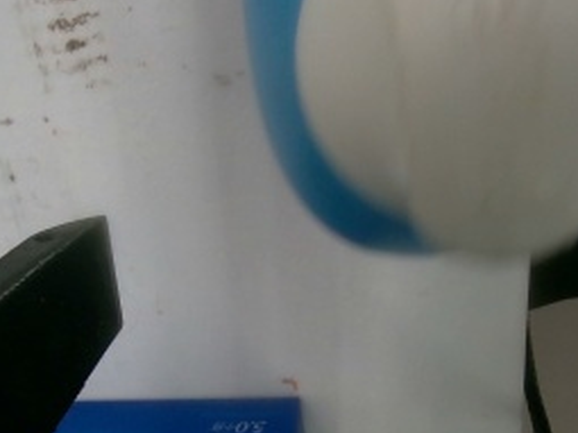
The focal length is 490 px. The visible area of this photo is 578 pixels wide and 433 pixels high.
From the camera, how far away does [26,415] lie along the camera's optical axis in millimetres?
70

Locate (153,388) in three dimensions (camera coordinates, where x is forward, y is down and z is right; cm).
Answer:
(32.1, 11.2, -8.8)

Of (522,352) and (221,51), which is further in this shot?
(522,352)

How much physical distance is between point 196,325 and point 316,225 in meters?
0.099

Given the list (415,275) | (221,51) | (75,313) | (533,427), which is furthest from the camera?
(533,427)

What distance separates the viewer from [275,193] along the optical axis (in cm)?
27.7

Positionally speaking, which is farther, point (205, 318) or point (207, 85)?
point (205, 318)

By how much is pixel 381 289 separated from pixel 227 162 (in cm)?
11.5

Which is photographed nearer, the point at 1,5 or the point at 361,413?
the point at 1,5

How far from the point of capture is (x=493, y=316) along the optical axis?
0.287 m

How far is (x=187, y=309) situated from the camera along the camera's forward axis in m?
0.302

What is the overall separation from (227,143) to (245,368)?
14.1cm

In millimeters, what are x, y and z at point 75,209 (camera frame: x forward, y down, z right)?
(291, -4, -124)

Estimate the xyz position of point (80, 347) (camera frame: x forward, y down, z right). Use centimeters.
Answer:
(8.4, 2.2, -3.5)

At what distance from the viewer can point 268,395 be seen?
31.5 cm

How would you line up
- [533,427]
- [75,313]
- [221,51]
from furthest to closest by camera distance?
[533,427], [221,51], [75,313]

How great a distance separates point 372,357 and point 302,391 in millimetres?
51

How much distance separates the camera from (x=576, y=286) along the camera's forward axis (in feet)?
1.233

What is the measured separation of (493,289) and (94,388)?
260 millimetres

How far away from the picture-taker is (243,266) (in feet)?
0.955

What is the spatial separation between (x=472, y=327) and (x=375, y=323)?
0.192 ft

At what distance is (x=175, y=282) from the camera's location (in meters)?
0.298

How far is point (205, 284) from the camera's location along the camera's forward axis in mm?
297
